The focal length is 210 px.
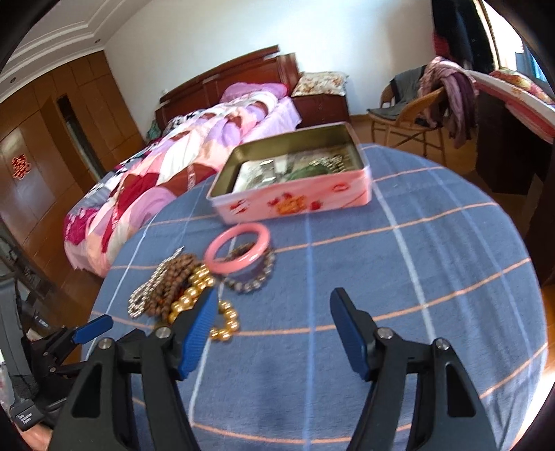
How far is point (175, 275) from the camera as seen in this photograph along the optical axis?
0.731 ft

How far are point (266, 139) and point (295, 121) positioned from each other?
173.9 centimetres

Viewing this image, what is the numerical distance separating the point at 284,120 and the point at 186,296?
1680 millimetres

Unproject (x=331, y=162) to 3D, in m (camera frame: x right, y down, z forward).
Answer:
(0.084, -0.103, 0.274)

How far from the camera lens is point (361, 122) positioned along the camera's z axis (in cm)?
193.7

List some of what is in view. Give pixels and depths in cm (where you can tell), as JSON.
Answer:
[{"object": "pink bangle", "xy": [237, 248]}, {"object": "wicker chair", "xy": [409, 118], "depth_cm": 75.4}, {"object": "open pink tin", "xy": [295, 201], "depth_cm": 24.1}, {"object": "desk", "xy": [513, 104]}]

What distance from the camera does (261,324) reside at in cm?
16.9

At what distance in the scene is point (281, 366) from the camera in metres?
0.138

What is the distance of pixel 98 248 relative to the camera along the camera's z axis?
720 mm

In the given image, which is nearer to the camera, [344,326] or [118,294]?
[344,326]

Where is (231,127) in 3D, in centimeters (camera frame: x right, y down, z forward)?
(-19.4, -53.8, 93.2)

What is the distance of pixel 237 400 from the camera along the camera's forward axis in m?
0.123

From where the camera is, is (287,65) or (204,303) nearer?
(204,303)

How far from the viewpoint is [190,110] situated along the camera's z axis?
7.209ft

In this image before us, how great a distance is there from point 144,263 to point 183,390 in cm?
20.4

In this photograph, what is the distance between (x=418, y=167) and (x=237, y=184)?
279 mm

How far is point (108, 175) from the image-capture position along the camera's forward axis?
4.643 feet

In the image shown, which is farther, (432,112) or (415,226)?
(432,112)
